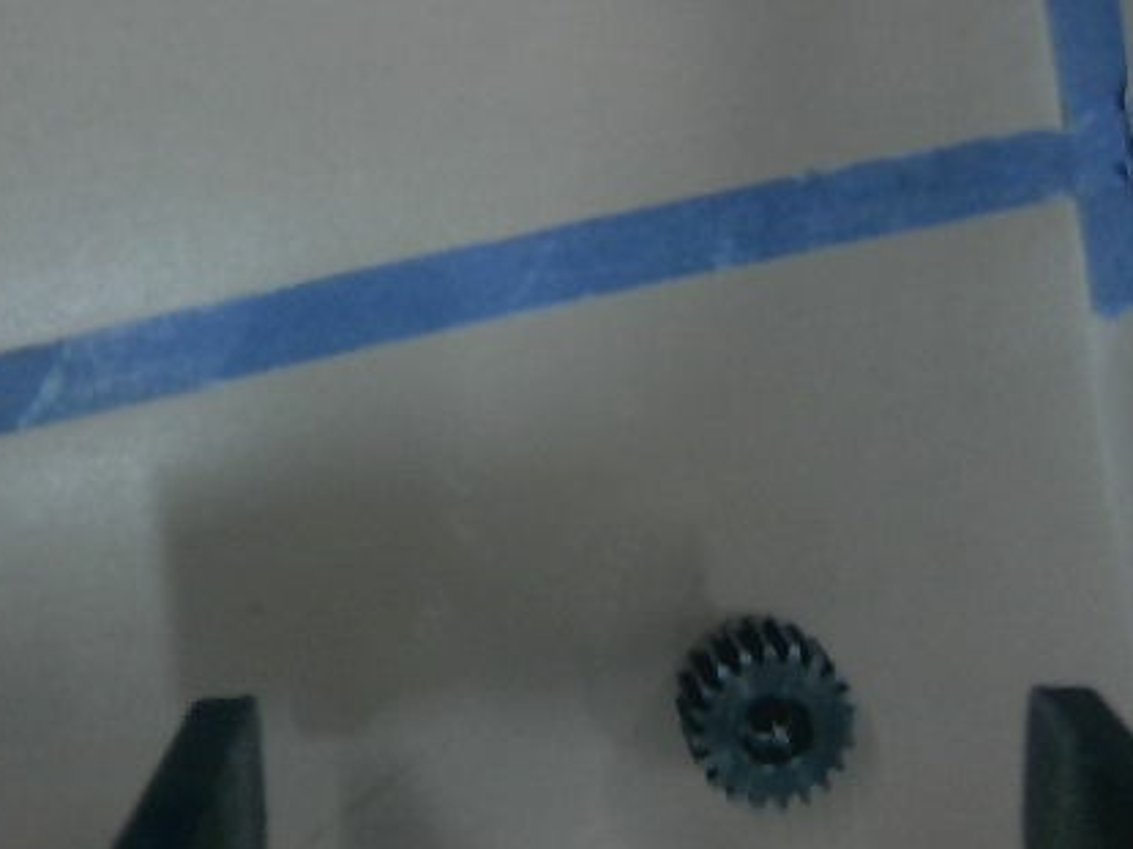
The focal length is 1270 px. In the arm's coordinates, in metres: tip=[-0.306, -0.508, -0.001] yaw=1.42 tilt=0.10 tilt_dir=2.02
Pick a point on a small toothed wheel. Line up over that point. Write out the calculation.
Small toothed wheel: at (763, 705)
Going straight down, the gripper lands at: (625, 694)
Offset right in the picture ≈ 0.017 m
Offset up in the picture ≈ 0.000 m
Picture right, in the arm's axes = (cos(yaw), sin(yaw)) = (cos(1.42), sin(1.42)) = (0.150, 0.989)
Picture up, in the arm's axes = (-sin(yaw), cos(yaw)) = (-0.989, 0.150)
Move = offset right * picture right + offset up * picture up = 0.017 * (0.150, 0.989) + 0.000 * (-0.989, 0.150) = (0.003, 0.017) m
New position = tip + move = (-0.306, -0.508) + (0.003, 0.017) = (-0.303, -0.491) m
Distance to move = sqrt(0.003^2 + 0.017^2) = 0.017 m
Lined up before moving (within 0.02 m)? 0.017 < 0.02, so yes
